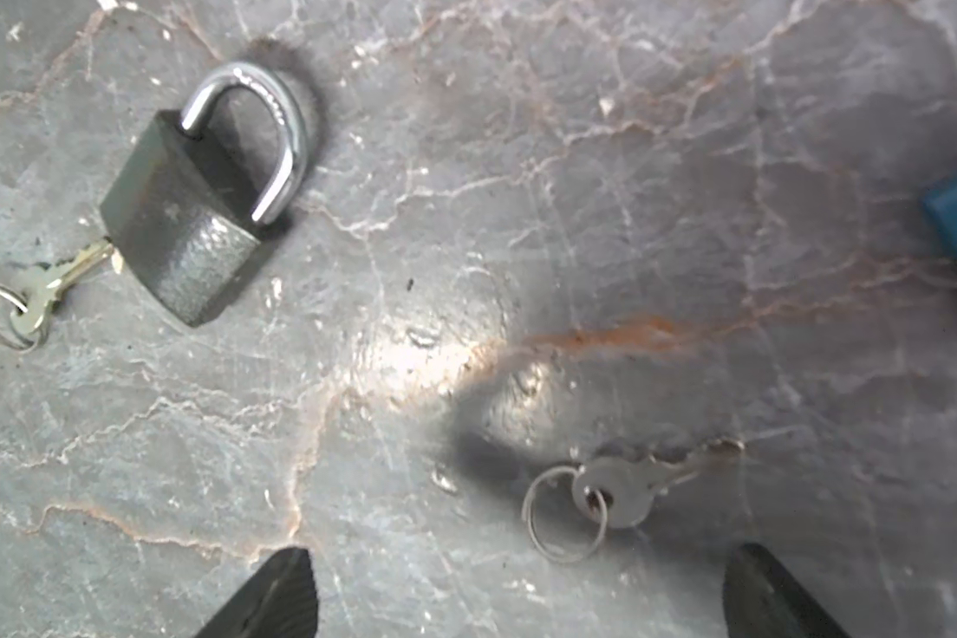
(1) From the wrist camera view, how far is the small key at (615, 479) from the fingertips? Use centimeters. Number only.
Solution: 2.4
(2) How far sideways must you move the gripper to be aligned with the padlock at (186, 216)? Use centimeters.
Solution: left by 6.3
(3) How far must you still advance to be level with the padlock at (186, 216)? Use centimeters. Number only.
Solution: 4.2
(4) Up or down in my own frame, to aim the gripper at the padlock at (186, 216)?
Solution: up
